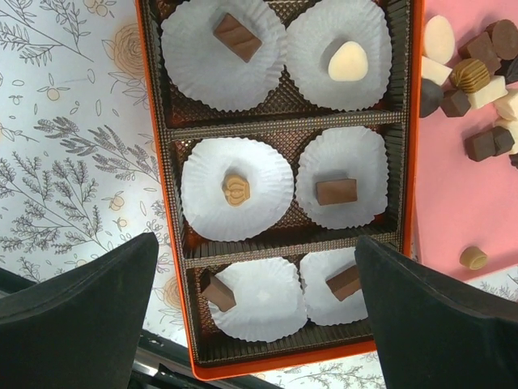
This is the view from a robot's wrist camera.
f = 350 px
**Question:** If you compare how far the dark brown insert at <282, 123> and the smooth orange rectangular box at <414, 121> are from the gripper's fingertips, which one is farther?
[a] the dark brown insert
[b] the smooth orange rectangular box
**Answer:** [b]

**Question:** If the gripper were moved 7 centimeters forward, would its fingertips stop short of the white pleated paper cup liners at <271, 188>?
[a] Yes
[b] No
**Answer:** [a]

**Question:** The smooth orange rectangular box at <414, 121> is the target. Which way does the white pleated paper cup liners at <271, 188> have to move in the image to reach it, right or left?
[a] right
[b] left
**Answer:** [a]

**Question:** From what you can see on screen, is the white pleated paper cup liners at <271, 188> up or down from the smooth orange rectangular box at <414, 121>?
[a] up
[b] down
**Answer:** [b]

